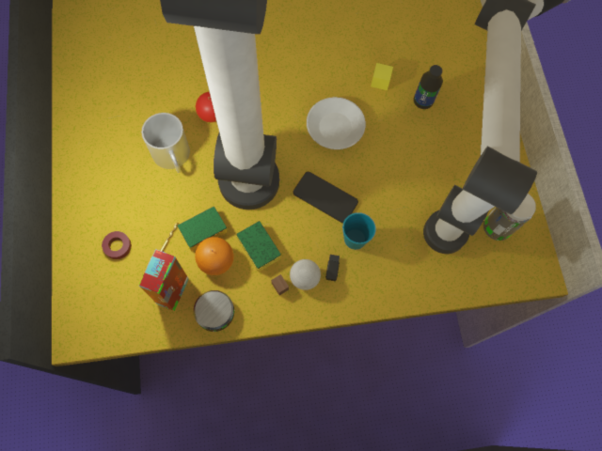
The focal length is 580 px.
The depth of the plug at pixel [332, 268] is 4.2 ft.
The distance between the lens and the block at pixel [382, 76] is 4.7 ft.
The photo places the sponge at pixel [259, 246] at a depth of 4.2 ft.
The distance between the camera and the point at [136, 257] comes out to 4.3 ft.
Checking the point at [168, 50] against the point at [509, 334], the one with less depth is the point at [168, 50].
